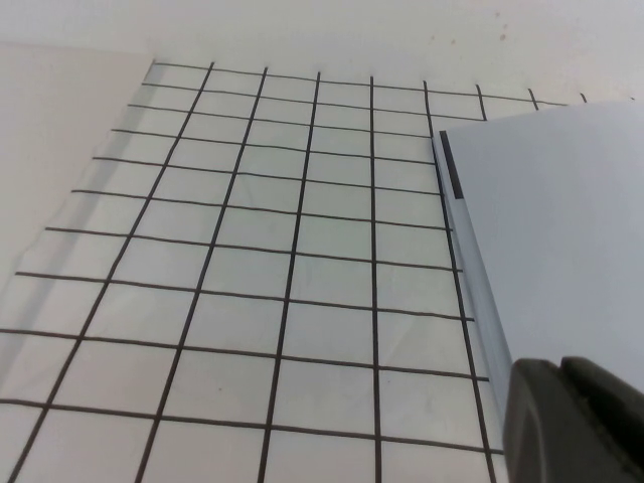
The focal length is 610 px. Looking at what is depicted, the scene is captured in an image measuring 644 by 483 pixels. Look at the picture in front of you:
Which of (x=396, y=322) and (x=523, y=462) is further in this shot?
(x=396, y=322)

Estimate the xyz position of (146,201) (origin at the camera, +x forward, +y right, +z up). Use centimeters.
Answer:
(38.4, -10.8, 3.0)

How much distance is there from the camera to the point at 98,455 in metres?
0.257

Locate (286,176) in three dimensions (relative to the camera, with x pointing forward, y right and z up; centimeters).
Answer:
(41.7, -2.2, 5.0)

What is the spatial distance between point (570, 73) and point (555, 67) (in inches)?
0.57

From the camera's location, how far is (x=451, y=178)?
1.384 feet

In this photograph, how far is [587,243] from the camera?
359 mm

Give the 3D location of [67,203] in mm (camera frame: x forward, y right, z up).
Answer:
(377, -154, 28)

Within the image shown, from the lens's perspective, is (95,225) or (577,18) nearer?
(95,225)

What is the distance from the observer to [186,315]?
1.038 ft

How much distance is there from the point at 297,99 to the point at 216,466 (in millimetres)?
328

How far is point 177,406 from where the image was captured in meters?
0.277

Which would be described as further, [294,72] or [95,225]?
[294,72]

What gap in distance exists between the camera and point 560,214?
1.247ft

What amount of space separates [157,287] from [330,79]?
284 mm

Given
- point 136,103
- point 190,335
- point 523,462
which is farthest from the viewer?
point 136,103

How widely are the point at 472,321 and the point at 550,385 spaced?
23.4 centimetres

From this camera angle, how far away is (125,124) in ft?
1.483

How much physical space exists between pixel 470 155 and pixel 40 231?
0.950ft

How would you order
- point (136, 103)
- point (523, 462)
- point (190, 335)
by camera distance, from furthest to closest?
point (136, 103)
point (190, 335)
point (523, 462)

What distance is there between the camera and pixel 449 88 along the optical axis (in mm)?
538

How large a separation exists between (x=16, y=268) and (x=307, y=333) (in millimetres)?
163

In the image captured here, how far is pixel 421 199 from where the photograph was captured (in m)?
0.408
